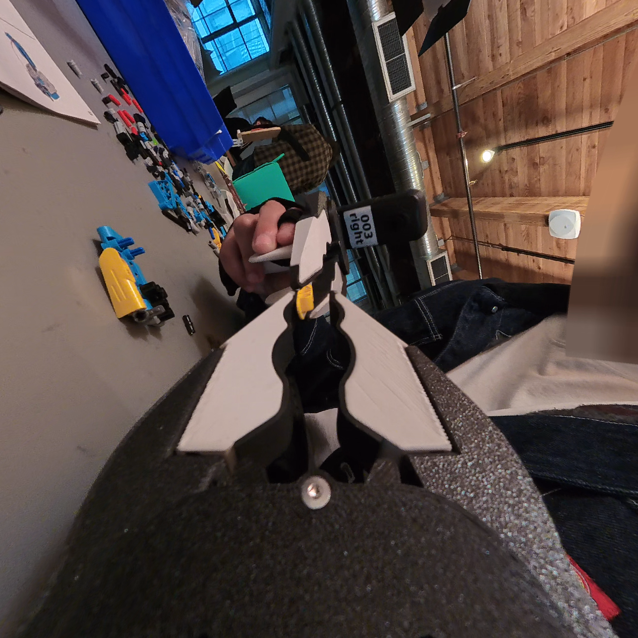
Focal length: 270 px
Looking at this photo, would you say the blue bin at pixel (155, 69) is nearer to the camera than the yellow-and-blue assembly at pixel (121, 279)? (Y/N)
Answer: N.
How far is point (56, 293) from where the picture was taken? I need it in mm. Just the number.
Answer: 122
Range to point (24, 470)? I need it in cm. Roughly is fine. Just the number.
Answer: 8
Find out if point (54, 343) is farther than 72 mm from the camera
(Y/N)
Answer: Y.
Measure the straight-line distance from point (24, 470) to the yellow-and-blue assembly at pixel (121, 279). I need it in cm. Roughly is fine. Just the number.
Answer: 10
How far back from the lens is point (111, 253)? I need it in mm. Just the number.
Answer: 151
